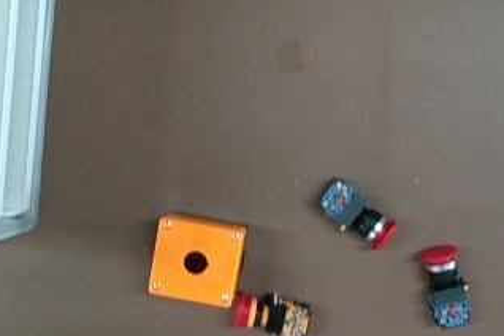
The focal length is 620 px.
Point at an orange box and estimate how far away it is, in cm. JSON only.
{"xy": [197, 251], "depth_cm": 56.6}
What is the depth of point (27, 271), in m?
0.622
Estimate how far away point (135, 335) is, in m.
0.630
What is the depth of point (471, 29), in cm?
60.1
